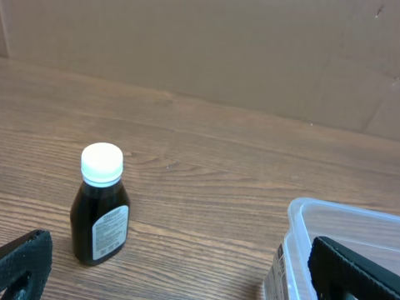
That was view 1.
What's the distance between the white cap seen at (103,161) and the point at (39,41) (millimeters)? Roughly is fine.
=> Around 505 mm.
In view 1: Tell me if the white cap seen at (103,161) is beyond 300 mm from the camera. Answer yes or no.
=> no
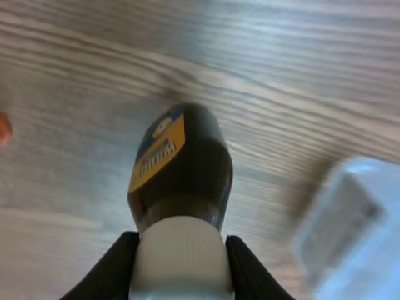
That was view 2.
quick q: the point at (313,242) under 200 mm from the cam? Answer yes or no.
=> no
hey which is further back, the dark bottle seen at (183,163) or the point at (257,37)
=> The point at (257,37) is more distant.
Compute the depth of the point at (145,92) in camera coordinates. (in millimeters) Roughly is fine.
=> 196 mm from the camera.
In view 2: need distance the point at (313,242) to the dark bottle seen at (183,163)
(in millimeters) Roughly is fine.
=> That's roughly 184 mm.
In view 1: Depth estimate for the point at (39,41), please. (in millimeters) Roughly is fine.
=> It's about 543 mm away.
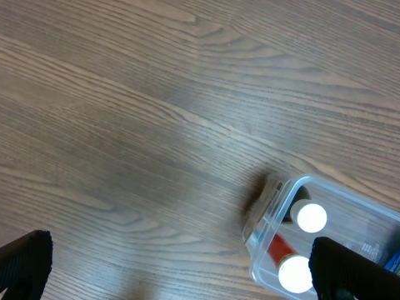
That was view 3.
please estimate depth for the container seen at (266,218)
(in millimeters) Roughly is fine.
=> Depth: 308 mm.
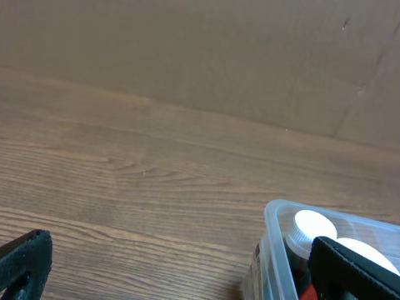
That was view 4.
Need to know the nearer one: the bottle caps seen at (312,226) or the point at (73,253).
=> The bottle caps seen at (312,226) is the nearer one.
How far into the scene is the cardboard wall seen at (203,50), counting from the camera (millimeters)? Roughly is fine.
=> Looks like 546 mm.
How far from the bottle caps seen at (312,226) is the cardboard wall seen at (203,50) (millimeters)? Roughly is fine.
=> The distance is about 441 mm.
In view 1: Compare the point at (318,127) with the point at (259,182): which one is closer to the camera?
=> the point at (259,182)
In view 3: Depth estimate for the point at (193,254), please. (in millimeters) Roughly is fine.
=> 385 mm from the camera.
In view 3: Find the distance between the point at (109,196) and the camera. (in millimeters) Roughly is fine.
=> It's roughly 369 mm from the lens.
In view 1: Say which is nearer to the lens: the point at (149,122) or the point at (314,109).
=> The point at (149,122) is closer.
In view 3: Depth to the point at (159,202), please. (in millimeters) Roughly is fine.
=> The point at (159,202) sits about 376 mm away.
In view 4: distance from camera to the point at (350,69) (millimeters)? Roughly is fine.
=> Its depth is about 575 mm.
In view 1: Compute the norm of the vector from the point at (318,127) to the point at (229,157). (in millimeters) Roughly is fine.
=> Close to 281 mm.
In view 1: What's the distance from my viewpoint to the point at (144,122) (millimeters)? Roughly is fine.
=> Close to 463 mm.
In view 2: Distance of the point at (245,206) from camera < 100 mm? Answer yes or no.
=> no
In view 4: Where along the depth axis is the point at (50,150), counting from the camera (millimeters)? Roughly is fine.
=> It's roughly 363 mm from the lens.
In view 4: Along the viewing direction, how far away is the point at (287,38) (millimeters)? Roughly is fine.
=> Looks like 540 mm.
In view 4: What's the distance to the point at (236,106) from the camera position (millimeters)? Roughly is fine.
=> 612 mm, roughly.
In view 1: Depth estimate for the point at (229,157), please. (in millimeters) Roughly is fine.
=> Its depth is about 430 mm.
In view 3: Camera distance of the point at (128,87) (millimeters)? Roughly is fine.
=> Looks like 361 mm.
